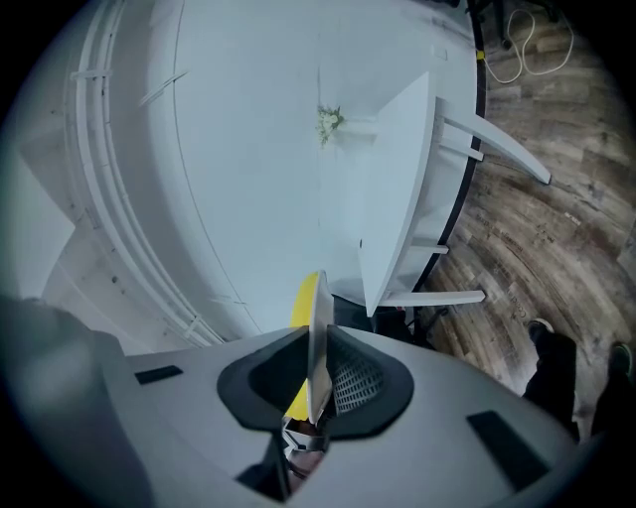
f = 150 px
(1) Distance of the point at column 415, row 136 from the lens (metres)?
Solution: Maybe 0.293 m.
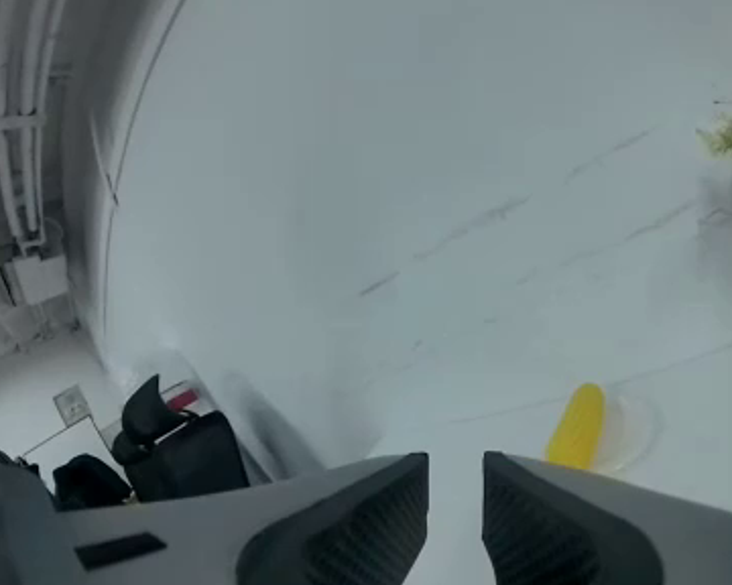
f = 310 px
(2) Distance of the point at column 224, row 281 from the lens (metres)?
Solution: Maybe 0.952 m.
